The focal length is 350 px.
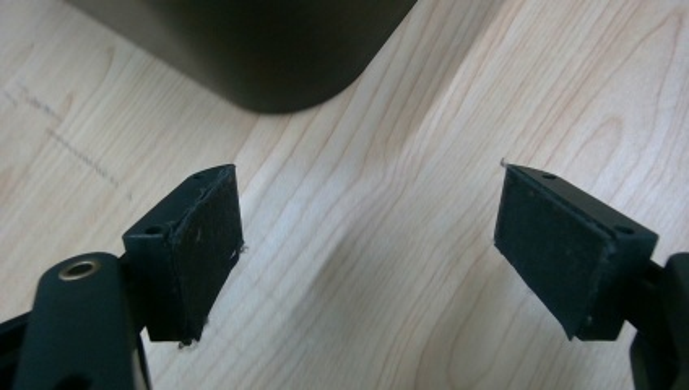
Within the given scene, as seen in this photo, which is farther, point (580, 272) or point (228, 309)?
point (228, 309)

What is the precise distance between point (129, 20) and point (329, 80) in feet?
0.278

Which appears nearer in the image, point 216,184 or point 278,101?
point 216,184

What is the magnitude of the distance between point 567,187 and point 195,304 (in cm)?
8.9

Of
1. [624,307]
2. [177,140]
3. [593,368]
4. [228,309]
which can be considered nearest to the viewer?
[624,307]

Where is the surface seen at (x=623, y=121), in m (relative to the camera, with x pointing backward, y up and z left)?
(-0.123, 0.026, -0.098)

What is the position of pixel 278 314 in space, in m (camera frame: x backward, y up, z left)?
(-0.128, -0.043, 0.024)

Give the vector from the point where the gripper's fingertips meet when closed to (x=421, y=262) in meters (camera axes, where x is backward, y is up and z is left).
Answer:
(-0.012, -0.021, -0.017)

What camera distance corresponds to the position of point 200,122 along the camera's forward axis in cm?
16.3

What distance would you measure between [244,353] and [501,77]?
5.61 inches

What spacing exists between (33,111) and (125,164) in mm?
78

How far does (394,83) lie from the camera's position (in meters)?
0.147

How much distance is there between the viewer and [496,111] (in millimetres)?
134

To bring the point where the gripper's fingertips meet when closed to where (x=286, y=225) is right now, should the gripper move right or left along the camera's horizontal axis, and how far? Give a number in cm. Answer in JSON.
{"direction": "left", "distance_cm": 3.2}

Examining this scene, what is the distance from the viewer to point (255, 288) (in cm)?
13.3

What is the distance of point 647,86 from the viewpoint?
12.5 cm

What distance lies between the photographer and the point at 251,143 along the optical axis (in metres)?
0.153

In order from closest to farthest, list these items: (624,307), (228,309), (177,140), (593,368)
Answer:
(624,307) → (593,368) → (228,309) → (177,140)

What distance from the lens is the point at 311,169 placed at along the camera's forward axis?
5.63 inches

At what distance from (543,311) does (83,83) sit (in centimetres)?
23.8

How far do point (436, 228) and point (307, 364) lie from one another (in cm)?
6.5

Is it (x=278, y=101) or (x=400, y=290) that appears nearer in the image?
(x=400, y=290)

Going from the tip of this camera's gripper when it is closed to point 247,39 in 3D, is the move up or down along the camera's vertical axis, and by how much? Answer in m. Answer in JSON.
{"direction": "up", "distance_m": 0.050}

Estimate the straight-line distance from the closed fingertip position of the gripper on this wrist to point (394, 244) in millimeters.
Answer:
23

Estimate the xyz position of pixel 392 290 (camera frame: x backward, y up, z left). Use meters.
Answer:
(-0.122, -0.033, -0.017)

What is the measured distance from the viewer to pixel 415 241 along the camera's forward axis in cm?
12.6

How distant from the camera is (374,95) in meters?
0.147
